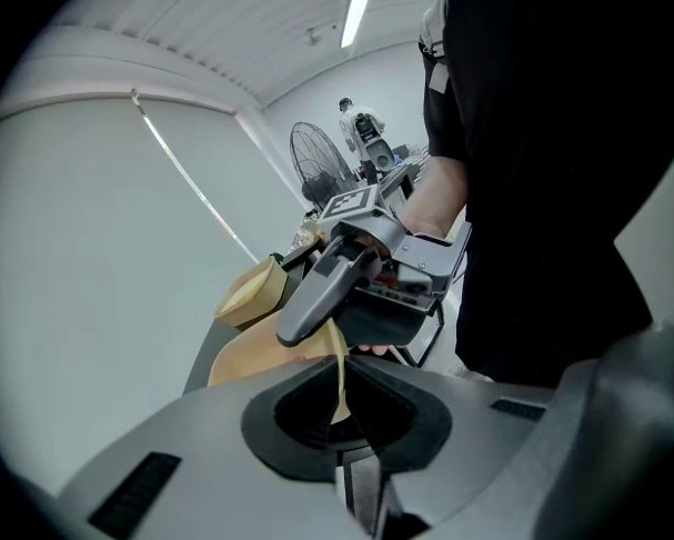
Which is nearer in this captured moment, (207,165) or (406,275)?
(406,275)

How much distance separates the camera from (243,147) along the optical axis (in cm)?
163.8

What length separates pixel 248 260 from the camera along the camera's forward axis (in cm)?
114.9

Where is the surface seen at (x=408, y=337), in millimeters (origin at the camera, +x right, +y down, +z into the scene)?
(75, 71, 161)

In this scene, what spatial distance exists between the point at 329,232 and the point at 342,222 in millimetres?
25

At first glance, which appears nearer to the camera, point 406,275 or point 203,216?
point 406,275

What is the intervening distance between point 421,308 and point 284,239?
5.820ft

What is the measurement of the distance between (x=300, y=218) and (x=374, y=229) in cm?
242.2

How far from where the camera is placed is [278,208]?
1.885 meters

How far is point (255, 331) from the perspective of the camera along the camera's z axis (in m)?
0.179

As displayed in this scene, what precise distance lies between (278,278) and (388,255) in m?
0.218

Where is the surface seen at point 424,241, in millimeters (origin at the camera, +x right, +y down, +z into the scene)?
(75, -25, 132)

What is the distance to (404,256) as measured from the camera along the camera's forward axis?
13.3cm

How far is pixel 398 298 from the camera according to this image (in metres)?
0.171

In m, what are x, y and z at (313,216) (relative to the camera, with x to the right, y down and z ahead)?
(-0.355, -0.818, 2.459)

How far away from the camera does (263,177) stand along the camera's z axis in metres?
1.838

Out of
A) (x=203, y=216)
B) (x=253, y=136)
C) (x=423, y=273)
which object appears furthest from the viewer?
(x=253, y=136)

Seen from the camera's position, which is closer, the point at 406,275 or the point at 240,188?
the point at 406,275

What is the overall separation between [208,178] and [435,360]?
80.28 inches

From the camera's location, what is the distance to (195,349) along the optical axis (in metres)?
0.564

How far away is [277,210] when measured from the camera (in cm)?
184.4

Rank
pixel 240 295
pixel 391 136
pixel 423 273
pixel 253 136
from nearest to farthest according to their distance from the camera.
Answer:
pixel 423 273 → pixel 240 295 → pixel 253 136 → pixel 391 136

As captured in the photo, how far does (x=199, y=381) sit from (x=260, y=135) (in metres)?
2.870
